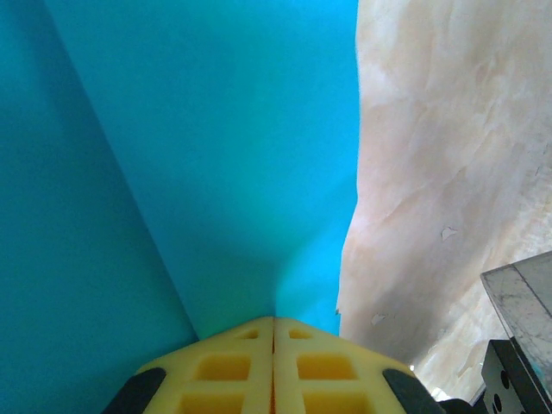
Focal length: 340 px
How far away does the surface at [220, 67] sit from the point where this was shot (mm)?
60 mm

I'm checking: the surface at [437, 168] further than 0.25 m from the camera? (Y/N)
N

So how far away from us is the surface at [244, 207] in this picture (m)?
0.073 m

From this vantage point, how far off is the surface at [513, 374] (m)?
0.129 m

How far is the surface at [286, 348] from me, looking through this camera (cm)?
7.2 cm

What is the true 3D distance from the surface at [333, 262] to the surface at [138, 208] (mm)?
61 mm

